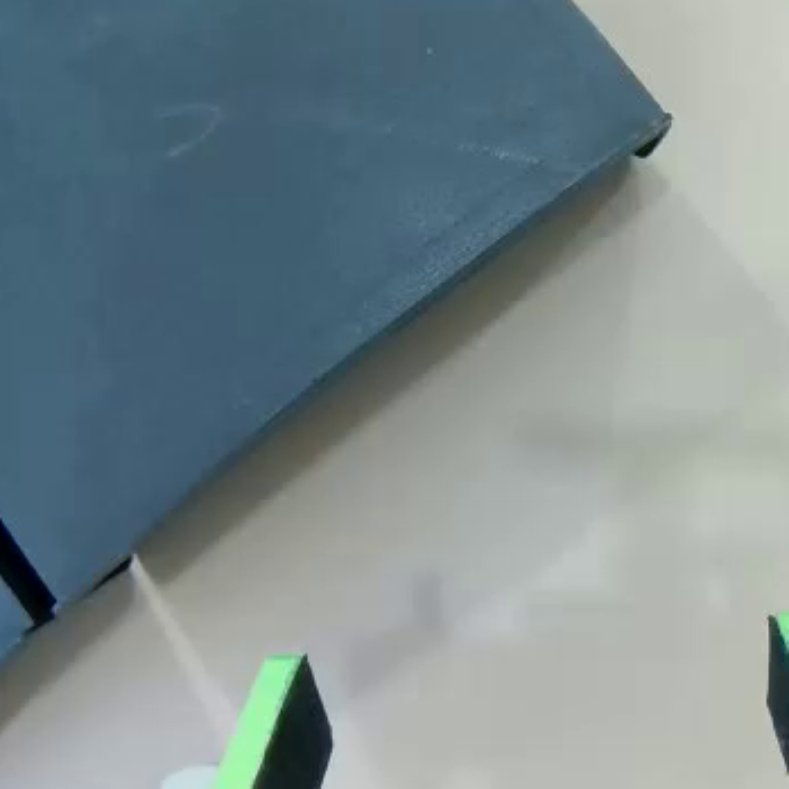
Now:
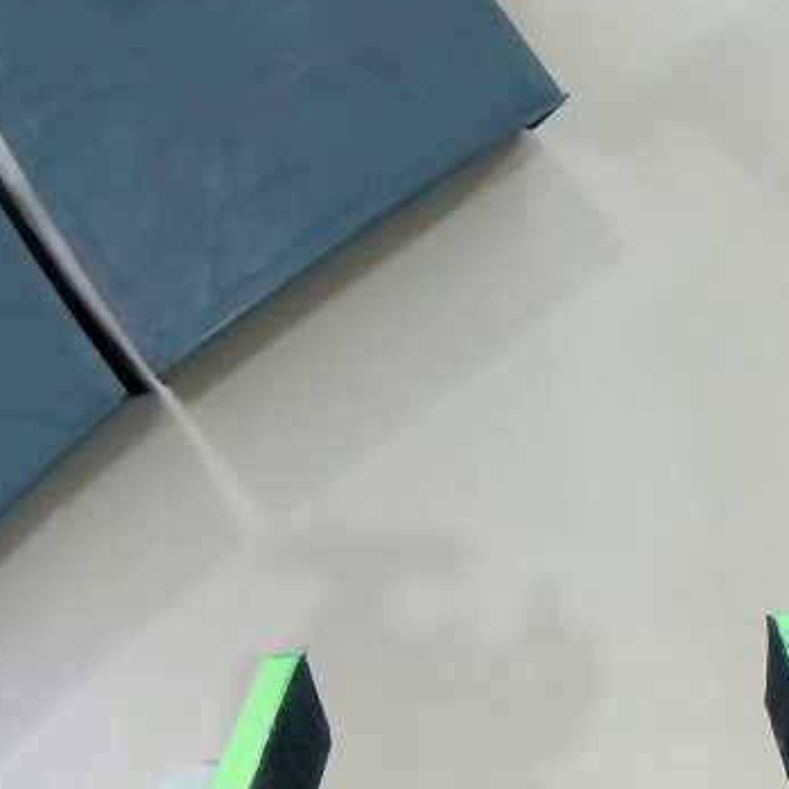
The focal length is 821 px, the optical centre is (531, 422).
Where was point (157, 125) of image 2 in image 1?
[25, 244]
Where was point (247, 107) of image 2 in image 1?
[135, 202]
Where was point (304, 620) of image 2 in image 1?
out of view
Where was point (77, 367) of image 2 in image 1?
out of view
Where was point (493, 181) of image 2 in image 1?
[583, 250]
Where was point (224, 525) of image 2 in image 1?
[214, 746]
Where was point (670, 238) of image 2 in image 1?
out of view
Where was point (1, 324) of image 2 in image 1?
out of view
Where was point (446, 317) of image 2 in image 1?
[504, 480]
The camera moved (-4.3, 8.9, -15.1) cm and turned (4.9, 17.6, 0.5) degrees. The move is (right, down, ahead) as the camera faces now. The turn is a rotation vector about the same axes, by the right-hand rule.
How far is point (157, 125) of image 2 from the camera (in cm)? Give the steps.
Same point in image 1: (25, 244)
Lens distortion: too large to triangulate
Depth ≈ 30.1 cm
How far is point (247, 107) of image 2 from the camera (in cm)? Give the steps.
Same point in image 1: (135, 202)
Lens distortion: too large to triangulate
Depth ≈ 31.0 cm
